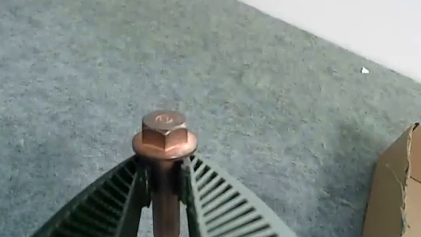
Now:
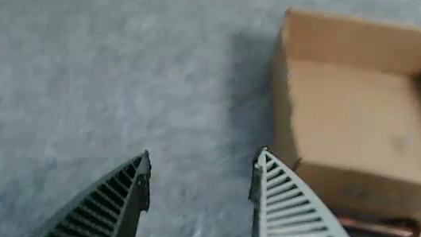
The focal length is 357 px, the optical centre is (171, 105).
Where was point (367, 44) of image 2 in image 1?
out of view
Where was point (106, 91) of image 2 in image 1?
[208, 131]
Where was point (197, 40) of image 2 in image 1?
[305, 116]
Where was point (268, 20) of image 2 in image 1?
[381, 122]
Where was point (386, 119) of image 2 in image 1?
out of view
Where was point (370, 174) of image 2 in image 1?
out of view
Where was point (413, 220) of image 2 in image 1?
out of view
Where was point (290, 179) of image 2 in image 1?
on the gripper
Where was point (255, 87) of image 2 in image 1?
[352, 186]
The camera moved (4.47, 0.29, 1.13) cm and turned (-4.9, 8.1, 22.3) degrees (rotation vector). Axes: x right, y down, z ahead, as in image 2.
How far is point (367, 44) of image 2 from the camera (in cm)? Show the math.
In image 1: out of view, so can't triangulate
Estimated depth ≈ 30.9 cm
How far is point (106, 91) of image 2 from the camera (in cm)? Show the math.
In image 1: (208, 131)
Lens distortion: small
With the camera's turn undone = (208, 131) rotated by (4.9, -8.1, -22.3) degrees = (160, 95)
Shift in x = 160 - 106 = 54 px
Pixels from centre = 160 - 171 = -11 px
Depth = (focal length · move right - pixels from centre · move ahead) / shift = (357 · 4.47 - (-11) · 1.13) / 54 = (1595.79 - (-12.43)) / 54 = 1608.22 / 54 = 29.8 cm
